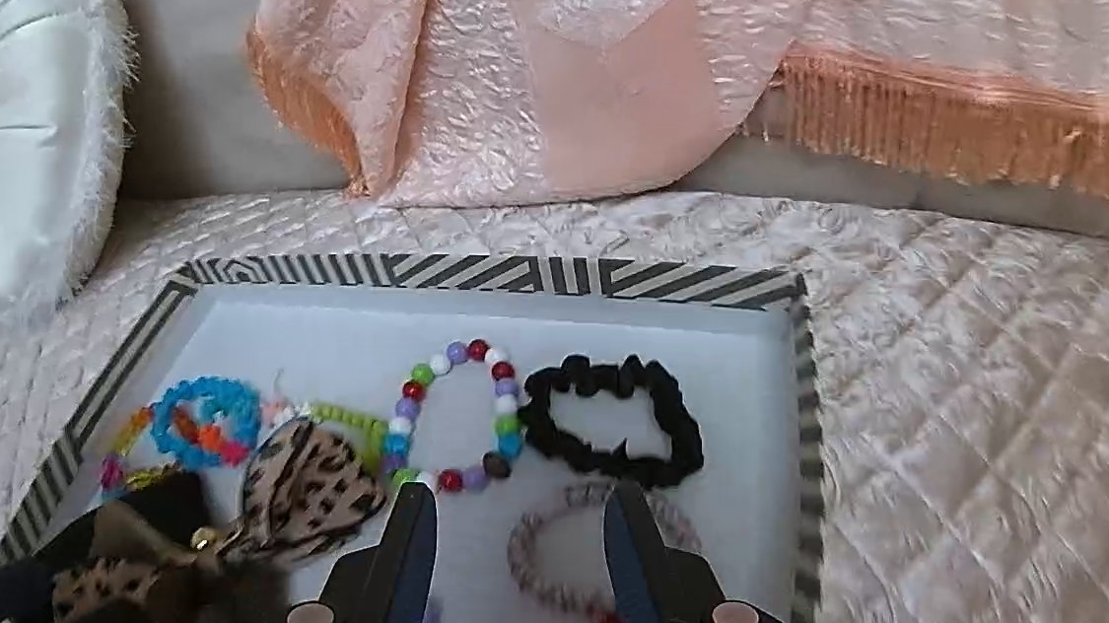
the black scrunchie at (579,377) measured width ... 7 centimetres
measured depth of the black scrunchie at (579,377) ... 24 centimetres
